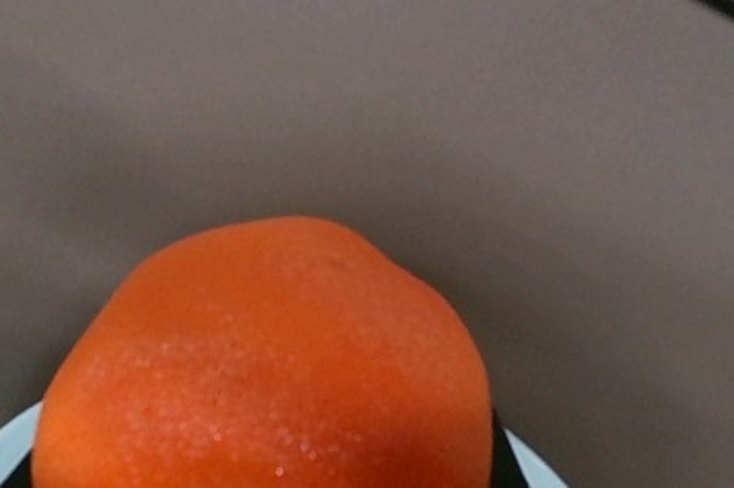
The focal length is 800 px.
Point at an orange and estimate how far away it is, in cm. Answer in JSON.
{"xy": [264, 441], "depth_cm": 11.4}
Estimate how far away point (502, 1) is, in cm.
22.8
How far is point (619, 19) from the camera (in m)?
0.228
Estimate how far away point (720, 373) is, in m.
0.249
